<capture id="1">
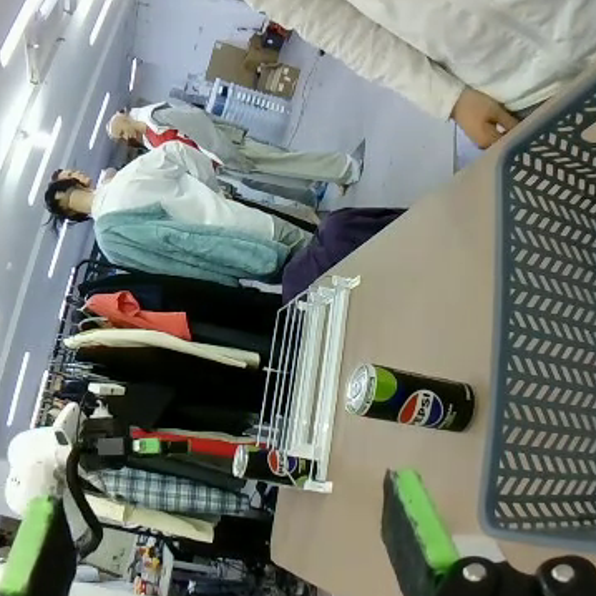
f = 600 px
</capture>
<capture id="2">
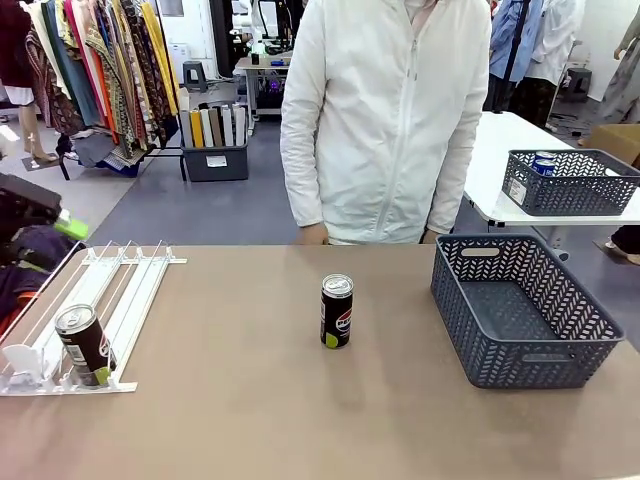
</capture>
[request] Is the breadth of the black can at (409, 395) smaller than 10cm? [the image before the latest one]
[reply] yes
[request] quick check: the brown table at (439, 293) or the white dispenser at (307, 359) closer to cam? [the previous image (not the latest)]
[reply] brown table
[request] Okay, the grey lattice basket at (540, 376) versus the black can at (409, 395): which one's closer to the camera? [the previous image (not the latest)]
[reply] grey lattice basket
